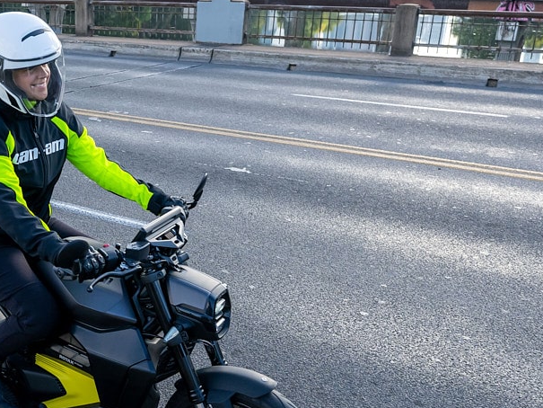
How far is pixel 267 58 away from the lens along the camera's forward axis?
59.0 ft

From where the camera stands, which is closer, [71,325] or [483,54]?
[71,325]

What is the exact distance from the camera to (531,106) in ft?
44.2

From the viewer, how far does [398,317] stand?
489 centimetres

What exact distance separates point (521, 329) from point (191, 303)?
302 cm

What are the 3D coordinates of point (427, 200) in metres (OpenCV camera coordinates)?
(1.51, -0.03, 7.39)

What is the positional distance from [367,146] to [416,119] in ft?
7.93

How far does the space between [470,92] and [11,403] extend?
13502 mm

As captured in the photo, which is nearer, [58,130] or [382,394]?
[58,130]

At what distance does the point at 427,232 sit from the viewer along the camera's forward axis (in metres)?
6.53

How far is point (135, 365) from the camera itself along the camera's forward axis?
2.67 meters

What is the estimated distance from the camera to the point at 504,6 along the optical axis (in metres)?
56.3

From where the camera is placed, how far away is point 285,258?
5.64 meters

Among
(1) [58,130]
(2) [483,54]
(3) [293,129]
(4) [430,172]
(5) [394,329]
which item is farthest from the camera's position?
(2) [483,54]

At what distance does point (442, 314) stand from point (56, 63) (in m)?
3.29

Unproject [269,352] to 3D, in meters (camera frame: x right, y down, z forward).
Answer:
(-0.03, 0.91, 4.17)

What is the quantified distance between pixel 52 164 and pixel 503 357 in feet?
10.1

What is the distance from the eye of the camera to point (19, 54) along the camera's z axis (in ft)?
8.77

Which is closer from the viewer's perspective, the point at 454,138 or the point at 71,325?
the point at 71,325

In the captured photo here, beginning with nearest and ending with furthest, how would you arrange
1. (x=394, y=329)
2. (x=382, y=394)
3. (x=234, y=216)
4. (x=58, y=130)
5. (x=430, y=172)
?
1. (x=58, y=130)
2. (x=382, y=394)
3. (x=394, y=329)
4. (x=234, y=216)
5. (x=430, y=172)

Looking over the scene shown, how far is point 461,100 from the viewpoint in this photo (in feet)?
45.3

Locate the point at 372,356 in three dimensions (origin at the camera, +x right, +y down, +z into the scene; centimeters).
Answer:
(57, 94, 434)

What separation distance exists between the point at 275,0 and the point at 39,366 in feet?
232
